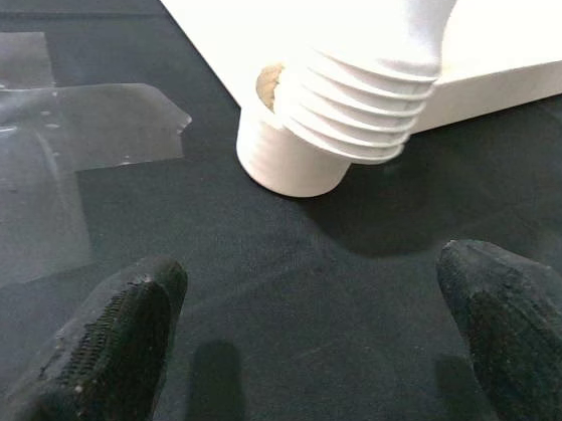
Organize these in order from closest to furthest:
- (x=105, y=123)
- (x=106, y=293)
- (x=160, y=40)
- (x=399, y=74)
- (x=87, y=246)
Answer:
(x=106, y=293)
(x=399, y=74)
(x=87, y=246)
(x=105, y=123)
(x=160, y=40)

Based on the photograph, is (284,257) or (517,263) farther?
(284,257)

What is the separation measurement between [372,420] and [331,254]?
0.07 m

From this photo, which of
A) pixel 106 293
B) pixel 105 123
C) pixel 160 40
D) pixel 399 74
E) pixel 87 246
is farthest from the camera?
pixel 160 40

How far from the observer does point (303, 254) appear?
6.99 inches

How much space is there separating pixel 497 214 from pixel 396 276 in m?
0.09

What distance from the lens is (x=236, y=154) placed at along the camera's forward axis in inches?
7.99

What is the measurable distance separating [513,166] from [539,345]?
0.761 feet

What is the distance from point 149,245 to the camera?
161 millimetres

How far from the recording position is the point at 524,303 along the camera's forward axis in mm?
68

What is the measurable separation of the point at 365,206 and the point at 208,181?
0.257 ft

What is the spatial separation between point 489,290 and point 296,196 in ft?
0.40

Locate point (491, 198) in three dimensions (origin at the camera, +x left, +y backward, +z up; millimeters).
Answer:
(-122, -236, 7)

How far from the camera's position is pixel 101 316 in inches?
2.71

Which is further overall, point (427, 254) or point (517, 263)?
point (427, 254)

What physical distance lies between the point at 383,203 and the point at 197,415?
0.13m

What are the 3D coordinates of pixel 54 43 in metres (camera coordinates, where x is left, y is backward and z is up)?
(0.121, -0.221, 0.089)

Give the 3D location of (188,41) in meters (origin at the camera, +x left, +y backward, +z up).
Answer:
(0.057, -0.254, 0.104)

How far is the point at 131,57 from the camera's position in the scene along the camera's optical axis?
231mm

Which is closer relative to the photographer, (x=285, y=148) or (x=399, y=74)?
(x=399, y=74)

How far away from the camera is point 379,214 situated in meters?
0.20

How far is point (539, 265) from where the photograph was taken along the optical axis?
7.5 centimetres

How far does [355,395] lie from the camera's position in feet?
0.48
